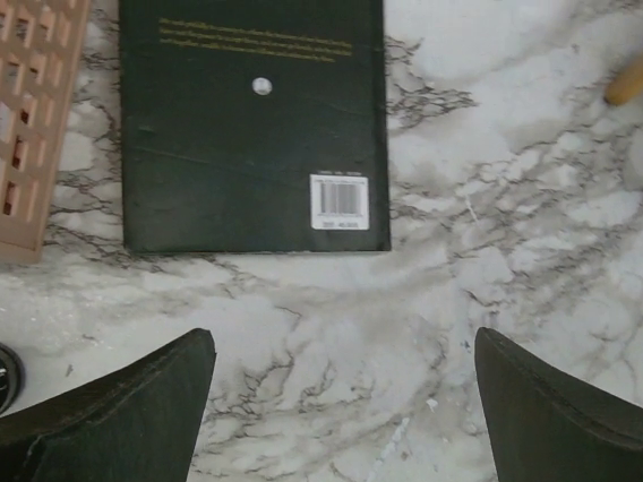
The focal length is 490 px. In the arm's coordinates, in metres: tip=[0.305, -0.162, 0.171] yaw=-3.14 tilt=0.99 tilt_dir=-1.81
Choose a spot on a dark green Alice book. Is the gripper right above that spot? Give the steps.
Dark green Alice book: at (257, 169)
Spot straight below the gripper: (266, 326)
Offset right in the image ≈ -0.010 m
Offset up in the image ≈ 0.089 m
Image right, in the arm's axes = (cos(yaw), sin(yaw)) = (cos(-3.14), sin(-3.14)) = (-1.000, -0.002)
Image up, in the arm's axes = (-sin(yaw), cos(yaw)) = (0.002, -1.000)
Move = offset right × image right + offset up × image up = -0.010 × (-1.000, -0.002) + 0.089 × (0.002, -1.000) = (0.010, -0.089) m
Target = tip + move = (0.305, -0.162) + (0.010, -0.089) = (0.315, -0.251) m
Length of the move = √(0.010² + (-0.089)²) = 0.090 m
Lined up (within 0.02 m)? 0.090 ≥ 0.02, so no
